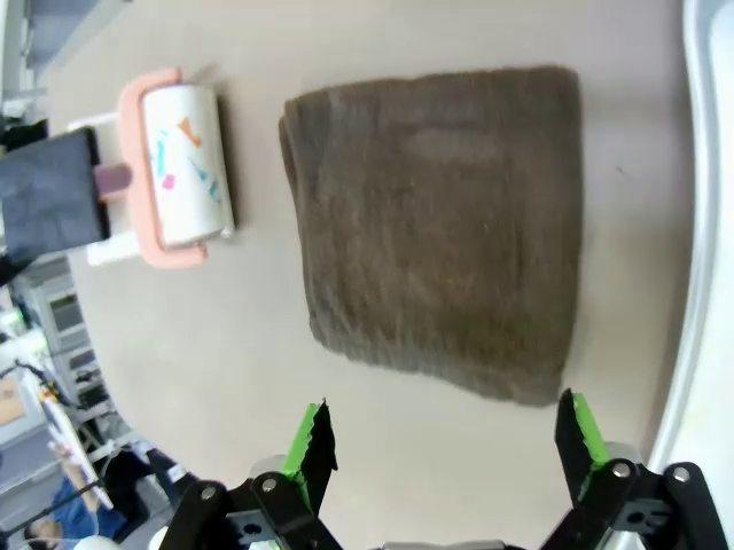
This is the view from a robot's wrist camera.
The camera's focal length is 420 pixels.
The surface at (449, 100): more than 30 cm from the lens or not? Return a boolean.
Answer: False
